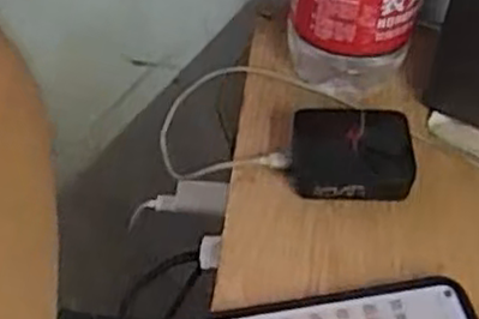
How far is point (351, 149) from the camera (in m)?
0.54
